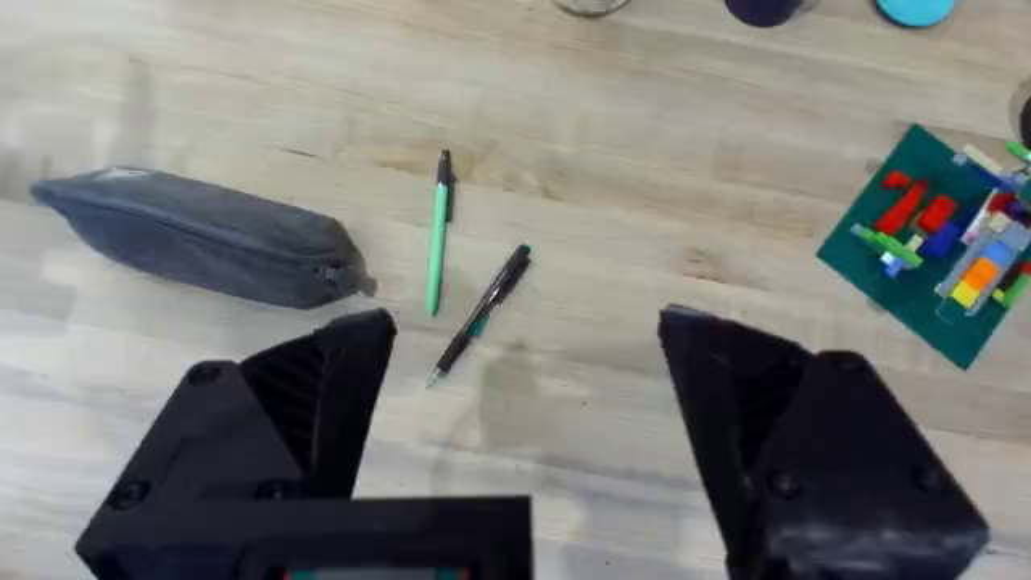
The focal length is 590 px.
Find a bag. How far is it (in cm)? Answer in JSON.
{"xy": [202, 240], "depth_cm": 41.5}
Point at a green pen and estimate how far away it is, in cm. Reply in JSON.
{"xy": [438, 234], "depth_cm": 50.8}
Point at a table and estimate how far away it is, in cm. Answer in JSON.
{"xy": [677, 179], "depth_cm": 52.8}
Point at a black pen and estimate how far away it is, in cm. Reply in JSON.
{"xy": [485, 311], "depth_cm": 50.2}
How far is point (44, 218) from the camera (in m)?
0.51
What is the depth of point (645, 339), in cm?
50.6
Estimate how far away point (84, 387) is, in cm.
48.9
